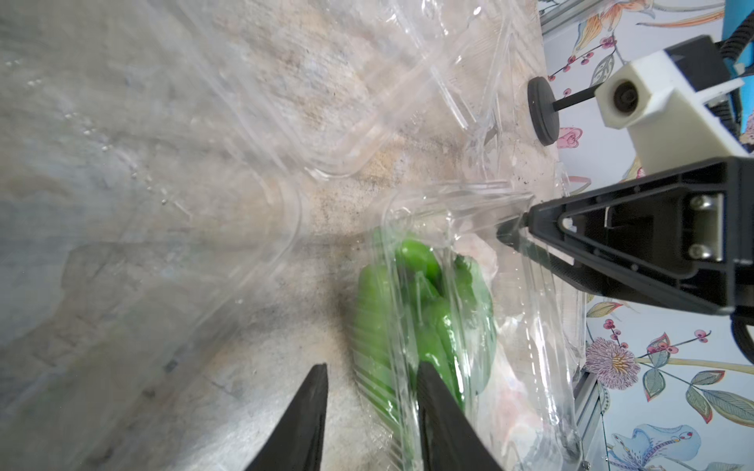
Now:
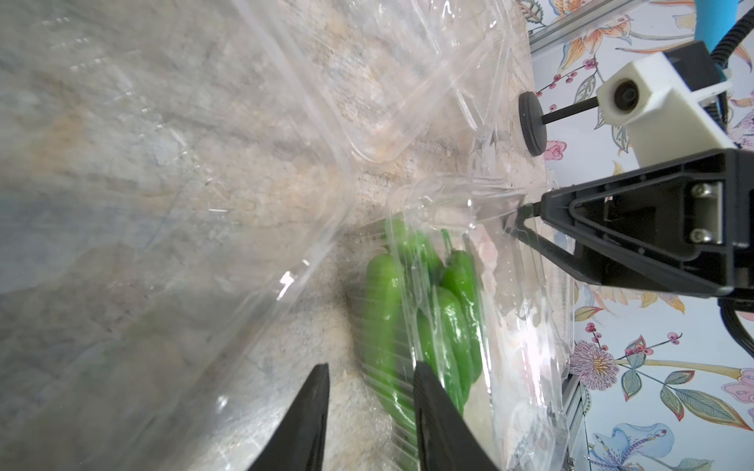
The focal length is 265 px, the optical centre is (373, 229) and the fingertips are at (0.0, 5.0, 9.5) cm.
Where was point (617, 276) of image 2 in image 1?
[617, 288]
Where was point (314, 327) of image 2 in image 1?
[290, 345]
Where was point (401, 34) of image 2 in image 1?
[387, 26]
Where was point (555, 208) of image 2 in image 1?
[543, 222]
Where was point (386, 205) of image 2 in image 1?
[371, 211]
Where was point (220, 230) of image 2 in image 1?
[180, 252]
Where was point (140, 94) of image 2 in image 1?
[84, 114]
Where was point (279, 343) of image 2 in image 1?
[249, 365]
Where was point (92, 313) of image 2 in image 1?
[34, 348]
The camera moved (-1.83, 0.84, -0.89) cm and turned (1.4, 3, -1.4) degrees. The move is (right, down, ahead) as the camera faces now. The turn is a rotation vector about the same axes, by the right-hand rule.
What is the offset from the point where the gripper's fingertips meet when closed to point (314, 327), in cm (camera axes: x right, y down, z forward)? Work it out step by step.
Same point in image 1: (290, 345)
Lens distortion: small
Corrected for the turn = (290, 345) rotated by (-1.4, -3, 1.4) degrees = (270, 353)
Parallax in x = 270 − 314 = -44 px
Pixels from centre = 270 − 373 = -103 px
Depth = (focal length × move right − pixels from centre × move ahead) ÷ parallax = (265 × (-1.83) − (-103) × (-0.89)) ÷ (-44) = (-484.95 − 91.67) ÷ (-44) = -576.62 ÷ (-44) = 13.1 cm
Right of the camera ≈ -2.9 cm
Down from the camera ≈ 4.6 cm
Offset = (right, down, depth) − fingertips = (-2.9, 4.6, 13.1) − (0.0, 5.0, 9.5) = (-2.9, -0.4, 3.6) cm
Between the fingers? no
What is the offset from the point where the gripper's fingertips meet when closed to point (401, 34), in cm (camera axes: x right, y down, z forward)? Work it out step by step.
Same point in image 1: (387, 26)
Lens distortion: small
Corrected for the turn = (387, 26) rotated by (-1.4, -3, 1.4) degrees = (378, 37)
Parallax in x = 378 − 401 = -23 px
Pixels from centre = 378 − 373 = 5 px
Depth = (focal length × move right − pixels from centre × move ahead) ÷ parallax = (265 × (-1.83) − 5 × (-0.89)) ÷ (-23) = (-484.95 − (-4.45)) ÷ (-23) = -480.5 ÷ (-23) = 20.9 cm
Right of the camera ≈ 2.2 cm
Down from the camera ≈ -14.5 cm
Offset = (right, down, depth) − fingertips = (2.2, -14.5, 20.9) − (0.0, 5.0, 9.5) = (2.2, -19.5, 11.4) cm
Between the fingers? no
